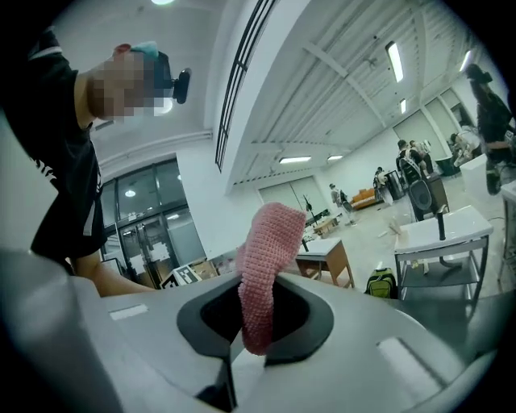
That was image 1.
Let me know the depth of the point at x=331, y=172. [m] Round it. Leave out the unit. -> 6.0
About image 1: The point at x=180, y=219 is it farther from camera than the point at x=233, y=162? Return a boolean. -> true
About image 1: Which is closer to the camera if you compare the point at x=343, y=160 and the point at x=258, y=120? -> point at x=258, y=120
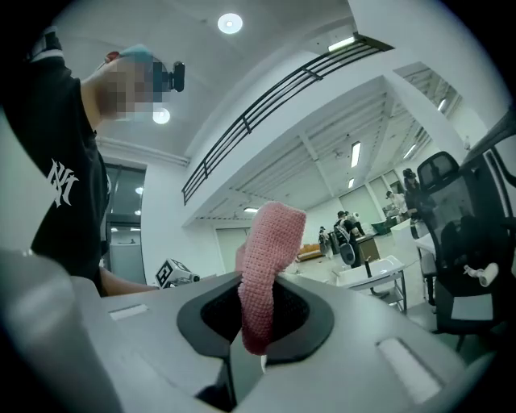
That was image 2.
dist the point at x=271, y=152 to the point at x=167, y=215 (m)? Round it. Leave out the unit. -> 3.5
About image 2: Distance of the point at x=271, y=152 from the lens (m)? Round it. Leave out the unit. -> 1.7
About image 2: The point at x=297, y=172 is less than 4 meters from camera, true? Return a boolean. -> true
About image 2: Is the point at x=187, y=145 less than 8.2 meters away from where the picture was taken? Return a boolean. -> true
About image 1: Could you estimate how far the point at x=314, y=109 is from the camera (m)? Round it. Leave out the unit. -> 1.9
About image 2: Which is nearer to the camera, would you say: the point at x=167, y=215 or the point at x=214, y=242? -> point at x=167, y=215
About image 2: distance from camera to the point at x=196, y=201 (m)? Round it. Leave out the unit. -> 2.8
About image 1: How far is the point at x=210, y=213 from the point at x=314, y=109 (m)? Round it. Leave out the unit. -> 3.8
